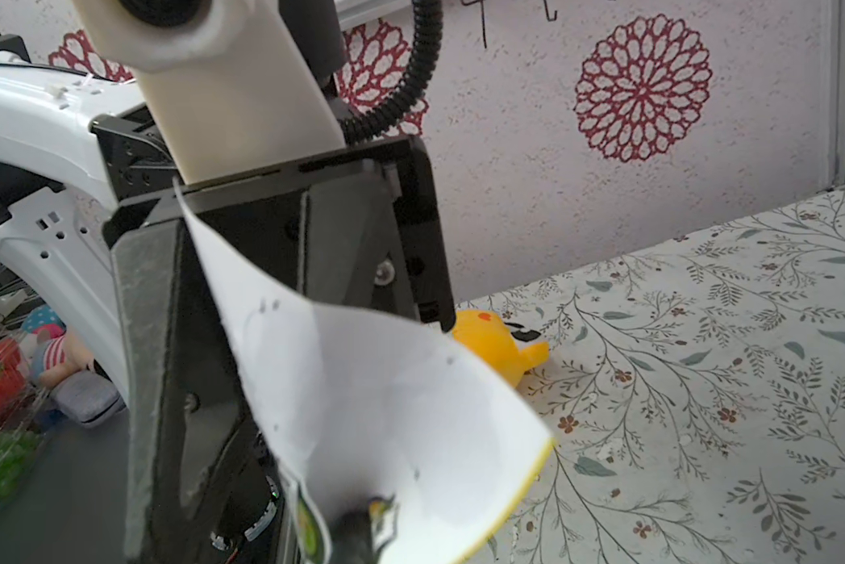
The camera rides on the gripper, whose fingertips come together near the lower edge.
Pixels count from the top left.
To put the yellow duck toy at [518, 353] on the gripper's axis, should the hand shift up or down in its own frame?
Down

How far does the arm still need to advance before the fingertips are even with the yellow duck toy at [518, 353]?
35.4 centimeters

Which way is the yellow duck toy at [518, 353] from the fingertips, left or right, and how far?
Right 13.3 centimeters

